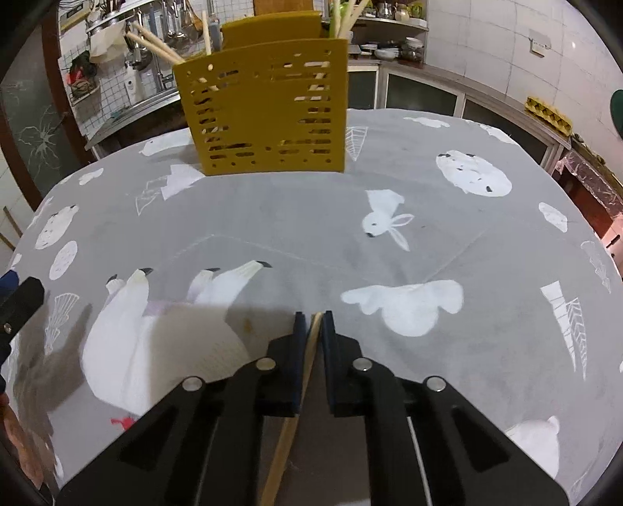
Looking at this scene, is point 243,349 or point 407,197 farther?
point 407,197

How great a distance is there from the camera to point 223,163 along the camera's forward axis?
0.735 feet

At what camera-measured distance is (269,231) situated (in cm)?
17.5

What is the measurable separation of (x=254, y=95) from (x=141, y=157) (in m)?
0.247

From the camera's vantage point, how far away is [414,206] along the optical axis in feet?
0.613

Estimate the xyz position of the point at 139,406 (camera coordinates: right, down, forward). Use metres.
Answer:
(-0.103, 0.091, 0.094)

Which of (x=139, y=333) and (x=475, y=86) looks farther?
(x=475, y=86)

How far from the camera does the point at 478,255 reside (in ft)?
0.503

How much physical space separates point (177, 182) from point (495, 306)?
1.031ft

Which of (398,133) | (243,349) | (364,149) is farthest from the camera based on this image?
(398,133)

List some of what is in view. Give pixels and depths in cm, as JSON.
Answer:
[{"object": "wooden chopstick", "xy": [288, 432], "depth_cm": 9.4}, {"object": "table", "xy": [428, 241], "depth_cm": 16.3}]

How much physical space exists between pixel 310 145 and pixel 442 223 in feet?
0.442

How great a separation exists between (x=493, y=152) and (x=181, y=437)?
17.06 inches

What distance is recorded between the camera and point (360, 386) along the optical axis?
0.072 meters

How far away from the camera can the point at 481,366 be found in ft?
0.342

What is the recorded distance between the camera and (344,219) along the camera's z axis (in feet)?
0.589

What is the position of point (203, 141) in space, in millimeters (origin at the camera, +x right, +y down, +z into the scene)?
(-108, -114, 202)

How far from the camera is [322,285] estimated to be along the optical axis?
5.75 inches
